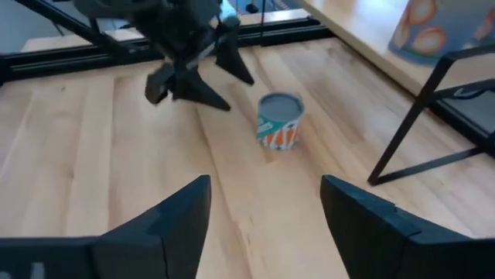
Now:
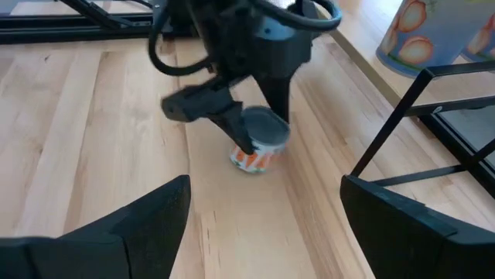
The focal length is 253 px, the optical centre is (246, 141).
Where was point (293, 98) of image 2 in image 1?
[305, 102]
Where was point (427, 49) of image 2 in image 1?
[440, 38]
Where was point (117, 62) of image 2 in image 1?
[131, 85]
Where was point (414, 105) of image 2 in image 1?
[437, 89]
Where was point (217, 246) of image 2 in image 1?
[260, 249]
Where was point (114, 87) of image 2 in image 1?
[132, 108]
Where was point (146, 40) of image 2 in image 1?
[155, 62]
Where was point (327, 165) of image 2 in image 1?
[350, 161]
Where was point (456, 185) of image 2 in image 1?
[477, 167]
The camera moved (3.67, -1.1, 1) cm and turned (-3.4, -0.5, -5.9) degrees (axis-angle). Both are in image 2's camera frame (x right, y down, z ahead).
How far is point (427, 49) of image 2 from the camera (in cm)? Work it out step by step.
In image 1: (440, 38)
Lens distortion: small
With the camera's turn undone = (440, 38) rotated by (3.4, 0.5, 5.9) degrees = (459, 41)
Parallax in x = 459 − 427 = 32 px
Pixels from centre = 459 − 246 = 213 px
Depth = (focal length × move right − pixels from centre × move ahead) / parallax = (253 × 3.67 − 213 × 1) / 32 = (928.51 − 213) / 32 = 715.51 / 32 = 22.4 cm
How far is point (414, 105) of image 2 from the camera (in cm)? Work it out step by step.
In image 1: (437, 89)
Lens distortion: small
With the camera's turn undone = (437, 89) rotated by (3.4, 0.5, 5.9) degrees = (448, 93)
Parallax in x = 448 − 414 = 34 px
Pixels from centre = 448 − 246 = 202 px
Depth = (focal length × move right − pixels from centre × move ahead) / parallax = (253 × 3.67 − 202 × 1) / 34 = (928.51 − 202) / 34 = 726.51 / 34 = 21.4 cm
